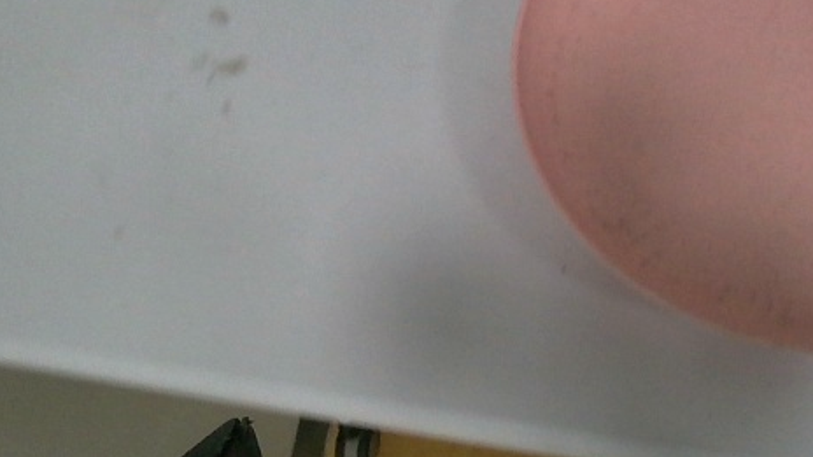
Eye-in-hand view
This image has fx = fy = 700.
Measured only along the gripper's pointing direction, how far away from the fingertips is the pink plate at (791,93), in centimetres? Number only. 19.4
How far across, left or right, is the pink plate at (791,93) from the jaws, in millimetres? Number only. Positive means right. 119
